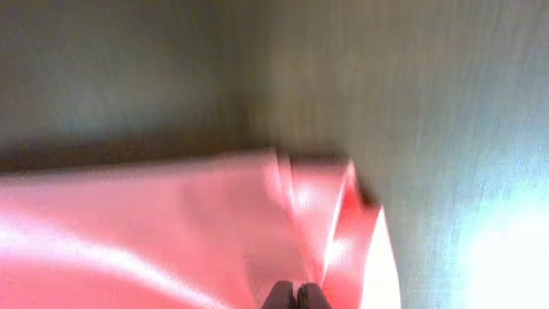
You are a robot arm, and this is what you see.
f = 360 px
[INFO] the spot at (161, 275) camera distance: 17 cm.
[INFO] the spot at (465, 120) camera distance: 11 cm.
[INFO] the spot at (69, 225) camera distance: 17 cm.
